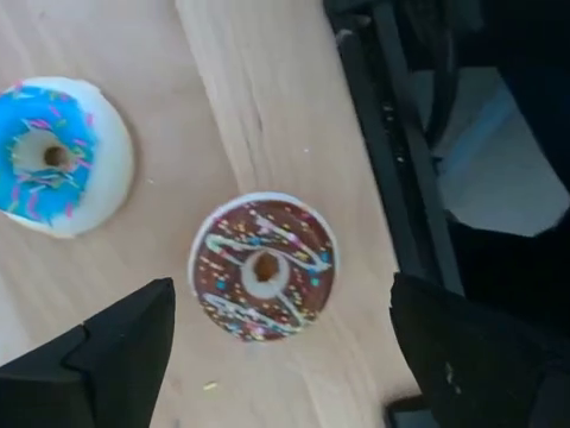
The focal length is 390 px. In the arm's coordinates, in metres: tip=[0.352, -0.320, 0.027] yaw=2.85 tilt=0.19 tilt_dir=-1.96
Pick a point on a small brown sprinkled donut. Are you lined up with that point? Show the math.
Small brown sprinkled donut: pixel (263, 268)
Where the gripper would land: (276, 275)
Offset right in the picture: about -0.005 m
Offset up in the picture: about 0.002 m
Picture right, in the arm's axes = (cos(yaw), sin(yaw)) = (cos(2.85), sin(2.85)) = (-0.958, 0.287)
Picture up, in the arm's axes = (-sin(yaw), cos(yaw)) = (-0.287, -0.958)
Move = offset right * picture right + offset up * picture up = -0.005 * (-0.958, 0.287) + 0.002 * (-0.287, -0.958) = (0.004, -0.003) m
Target = tip + move = (0.352, -0.320) + (0.004, -0.003) = (0.356, -0.323) m
Length of the move = sqrt(0.004^2 + (-0.003)^2) = 0.005 m
Lined up (within 0.02 m)? 0.005 < 0.02, so yes
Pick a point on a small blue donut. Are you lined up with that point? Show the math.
Small blue donut: pixel (39, 155)
Where the gripper would land: (276, 275)
Offset right in the picture: about -0.076 m
Offset up in the picture: about 0.037 m
Picture right, in the arm's axes = (cos(yaw), sin(yaw)) = (cos(2.85), sin(2.85)) = (-0.958, 0.287)
Picture up, in the arm's axes = (-sin(yaw), cos(yaw)) = (-0.287, -0.958)
Move = offset right * picture right + offset up * picture up = -0.076 * (-0.958, 0.287) + 0.037 * (-0.287, -0.958) = (0.062, -0.057) m
Target = tip + move = (0.352, -0.320) + (0.062, -0.057) = (0.414, -0.377) m
Length of the move = sqrt(0.062^2 + (-0.057)^2) = 0.084 m
Lined up (within 0.02 m)? 0.084 >= 0.02, so no
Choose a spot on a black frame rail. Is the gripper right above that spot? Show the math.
Black frame rail: pixel (401, 155)
Where the gripper would land: (276, 275)
Offset right in the picture: about 0.043 m
Offset up in the picture: about 0.036 m
Picture right, in the arm's axes = (cos(yaw), sin(yaw)) = (cos(2.85), sin(2.85)) = (-0.958, 0.287)
Picture up, in the arm's axes = (-sin(yaw), cos(yaw)) = (-0.287, -0.958)
Move = offset right * picture right + offset up * picture up = 0.043 * (-0.958, 0.287) + 0.036 * (-0.287, -0.958) = (-0.052, -0.022) m
Target = tip + move = (0.352, -0.320) + (-0.052, -0.022) = (0.300, -0.342) m
Length of the move = sqrt((-0.052)^2 + (-0.022)^2) = 0.056 m
Lined up (within 0.02 m)? 0.056 >= 0.02, so no
